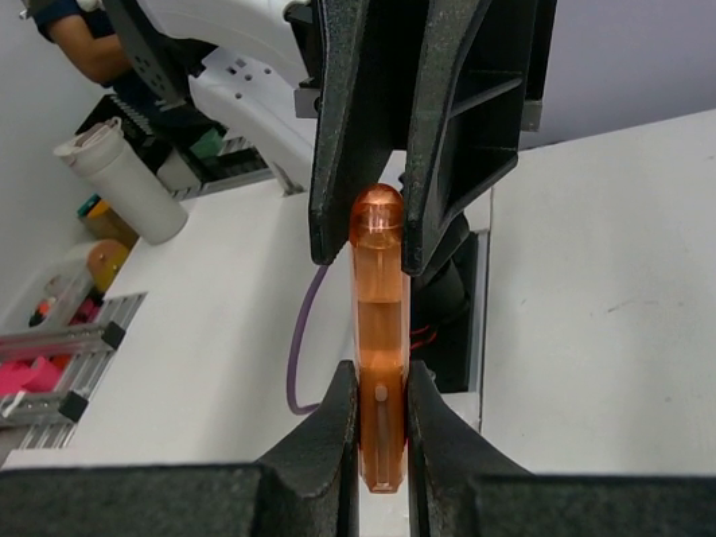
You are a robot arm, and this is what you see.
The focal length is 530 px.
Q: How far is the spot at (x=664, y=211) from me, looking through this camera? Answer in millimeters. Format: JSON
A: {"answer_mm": 505}
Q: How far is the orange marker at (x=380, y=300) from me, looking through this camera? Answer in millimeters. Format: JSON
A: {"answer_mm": 108}
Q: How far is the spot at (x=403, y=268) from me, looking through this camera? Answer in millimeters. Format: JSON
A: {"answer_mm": 102}
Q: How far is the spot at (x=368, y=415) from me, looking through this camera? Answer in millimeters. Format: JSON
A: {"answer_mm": 97}
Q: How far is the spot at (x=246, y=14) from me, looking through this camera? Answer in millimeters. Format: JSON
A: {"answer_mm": 328}
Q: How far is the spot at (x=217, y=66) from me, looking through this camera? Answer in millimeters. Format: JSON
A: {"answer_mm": 443}
